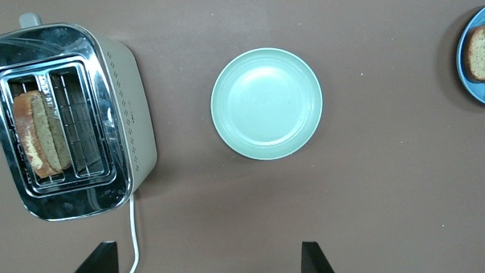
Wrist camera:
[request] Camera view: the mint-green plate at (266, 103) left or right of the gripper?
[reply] Right
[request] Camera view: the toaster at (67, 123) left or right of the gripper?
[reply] Left
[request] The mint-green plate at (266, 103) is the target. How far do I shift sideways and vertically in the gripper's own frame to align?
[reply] 3.0 inches to the right, then 3.0 inches up
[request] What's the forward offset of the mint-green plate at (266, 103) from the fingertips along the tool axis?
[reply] 16.3 inches
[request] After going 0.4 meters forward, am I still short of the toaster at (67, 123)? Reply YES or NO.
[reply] NO
